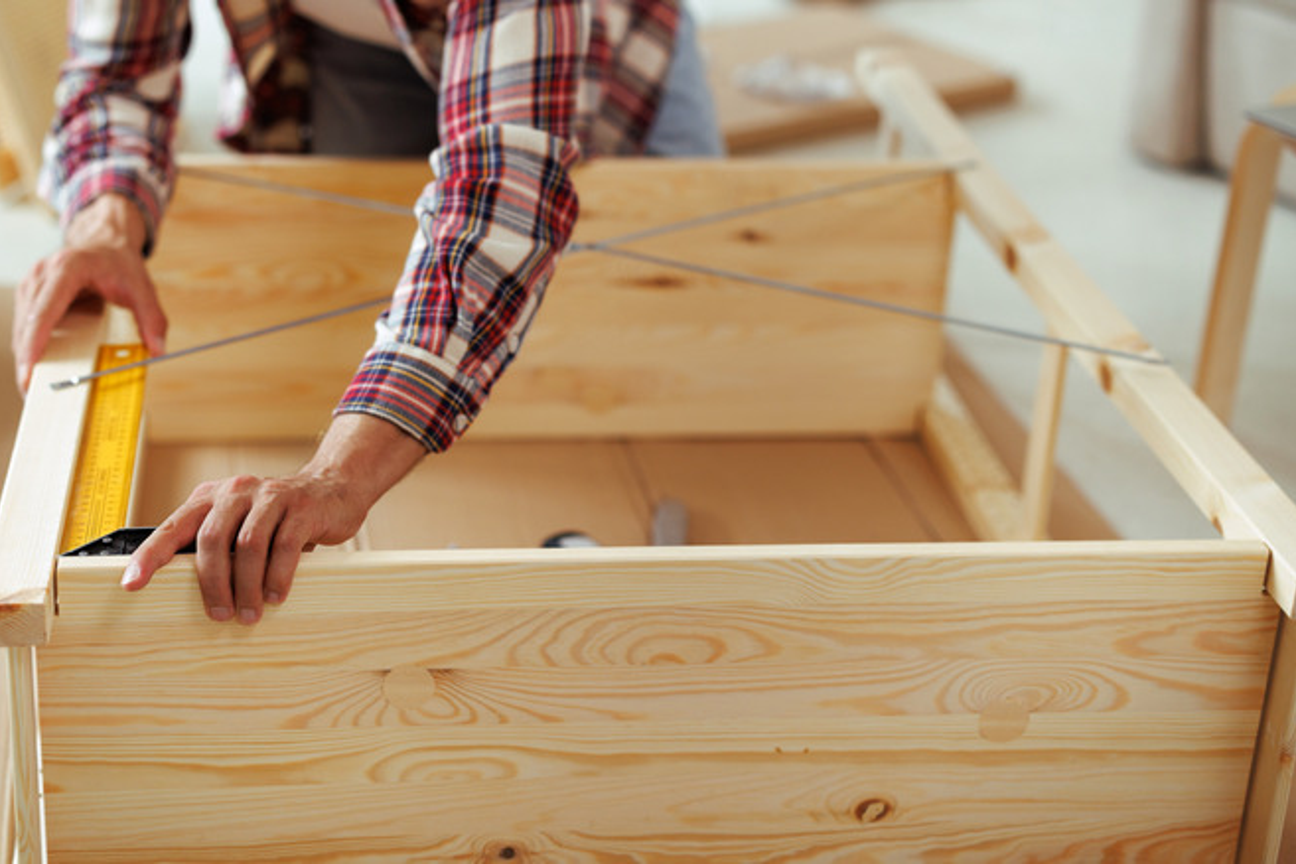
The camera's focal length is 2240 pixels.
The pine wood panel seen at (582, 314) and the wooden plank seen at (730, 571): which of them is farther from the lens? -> The pine wood panel
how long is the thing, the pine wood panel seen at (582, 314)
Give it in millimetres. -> 750 mm
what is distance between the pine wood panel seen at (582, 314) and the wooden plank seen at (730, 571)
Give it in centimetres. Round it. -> 70 cm
